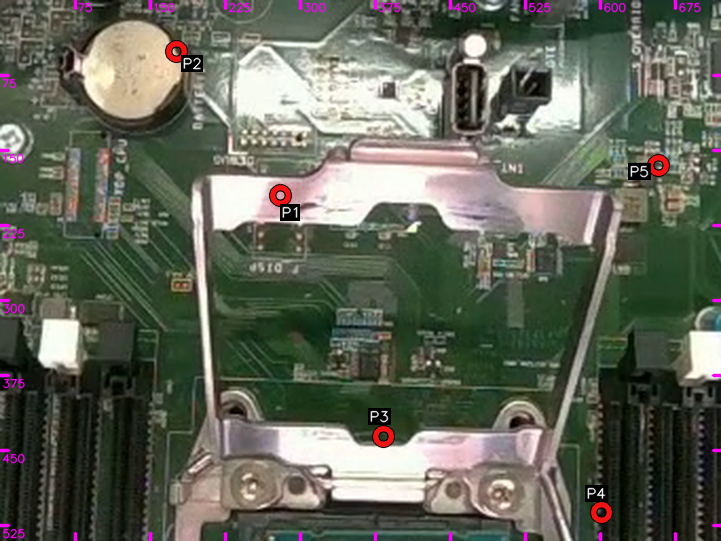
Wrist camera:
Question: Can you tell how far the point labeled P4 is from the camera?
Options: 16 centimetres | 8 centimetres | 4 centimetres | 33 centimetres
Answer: 16 centimetres

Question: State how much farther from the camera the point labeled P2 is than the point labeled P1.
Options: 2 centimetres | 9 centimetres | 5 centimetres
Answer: 5 centimetres

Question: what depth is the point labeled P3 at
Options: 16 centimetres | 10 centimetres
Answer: 16 centimetres

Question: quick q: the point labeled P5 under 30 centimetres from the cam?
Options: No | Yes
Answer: Yes

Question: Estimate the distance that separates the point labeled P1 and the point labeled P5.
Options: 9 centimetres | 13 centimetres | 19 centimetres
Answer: 9 centimetres

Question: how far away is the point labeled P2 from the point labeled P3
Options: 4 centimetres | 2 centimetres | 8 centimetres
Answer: 8 centimetres

